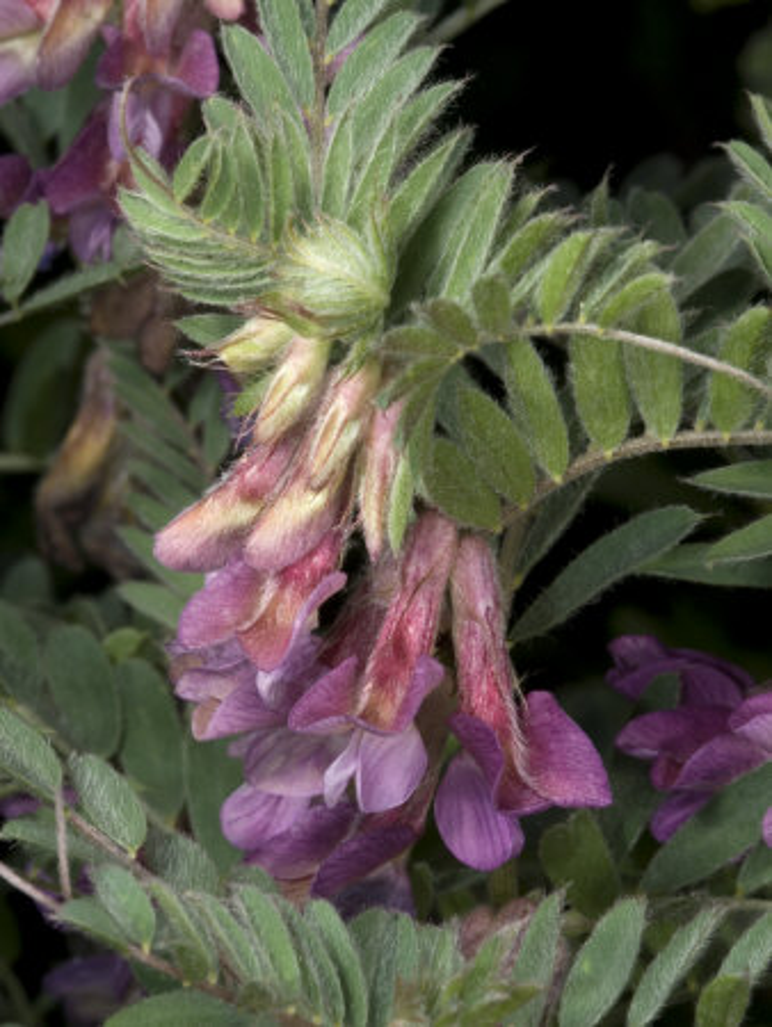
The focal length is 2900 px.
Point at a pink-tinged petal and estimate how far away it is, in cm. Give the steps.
Pixel: (293, 603)
Edges: (252, 660), (341, 532)
Size in pixels = √((341 − 252)² + (660 − 532)²) = 156 px
Real size ≈ 1.1 cm
Depth = focal length × real size / size in pixels = 2900 × 1.1 / 156 = 20.4 cm
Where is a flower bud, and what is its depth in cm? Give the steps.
Pixel: (378, 475)
Edges: (371, 558), (391, 405)
Size in pixels = √((391 − 371)² + (558 − 405)²) = 154 px
Real size ≈ 1.1 cm
Depth = focal length × real size / size in pixels = 2900 × 1.1 / 154 = 20.7 cm
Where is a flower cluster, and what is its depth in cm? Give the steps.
Pixel: (366, 660)
Edges: (229, 345), (476, 866)
Size in pixels = √((476 − 229)² + (866 − 345)²) = 577 px
Real size ≈ 4.1 cm
Depth = focal length × real size / size in pixels = 2900 × 4.1 / 577 = 20.6 cm
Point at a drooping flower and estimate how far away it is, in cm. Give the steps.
Pixel: (503, 733)
Edges: (473, 537), (519, 850)
Size in pixels = √((519 − 473)² + (850 − 537)²) = 316 px
Real size ≈ 2.2 cm
Depth = focal length × real size / size in pixels = 2900 × 2.2 / 316 = 20.2 cm
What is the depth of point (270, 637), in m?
0.204
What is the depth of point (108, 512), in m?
0.286
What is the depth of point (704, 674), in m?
0.224
